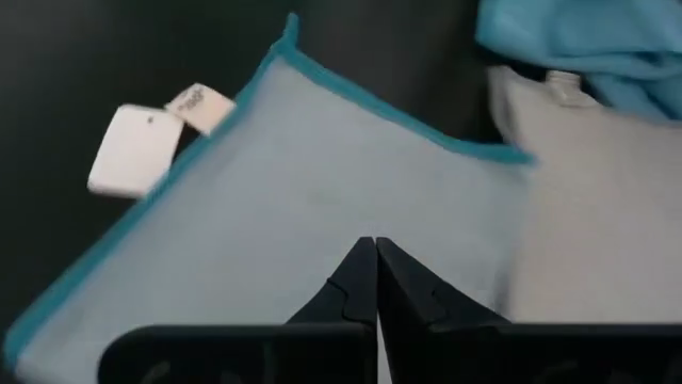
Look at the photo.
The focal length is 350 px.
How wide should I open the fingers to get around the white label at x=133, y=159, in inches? 1.5 in
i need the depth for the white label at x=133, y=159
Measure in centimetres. 17.5 cm
